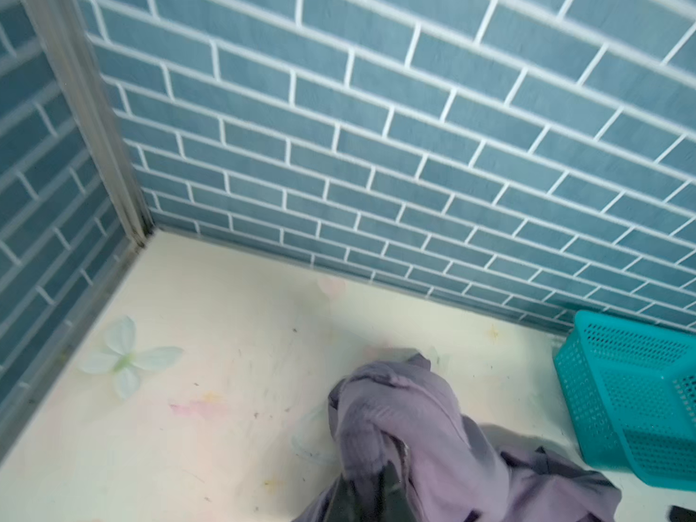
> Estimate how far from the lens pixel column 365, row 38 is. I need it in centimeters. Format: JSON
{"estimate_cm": 35.7}
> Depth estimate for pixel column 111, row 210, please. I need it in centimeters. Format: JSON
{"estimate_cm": 55.5}
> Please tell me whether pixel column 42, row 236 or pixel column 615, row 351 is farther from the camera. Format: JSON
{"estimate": "pixel column 615, row 351"}
